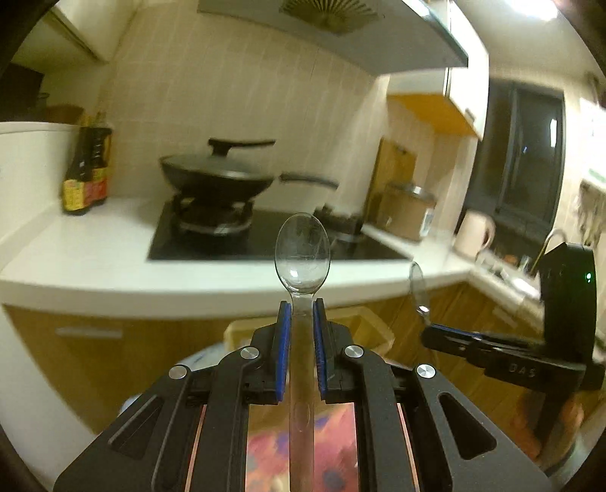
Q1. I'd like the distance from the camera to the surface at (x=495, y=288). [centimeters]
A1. 69.7 cm.

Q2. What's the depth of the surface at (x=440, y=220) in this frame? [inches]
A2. 49.9 in.

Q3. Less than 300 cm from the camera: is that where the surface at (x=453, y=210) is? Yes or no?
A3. Yes.

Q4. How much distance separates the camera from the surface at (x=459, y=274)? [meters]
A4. 0.765 m.

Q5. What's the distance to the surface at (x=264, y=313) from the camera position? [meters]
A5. 0.383 m.

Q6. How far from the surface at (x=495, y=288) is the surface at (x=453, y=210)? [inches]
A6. 30.3 in.

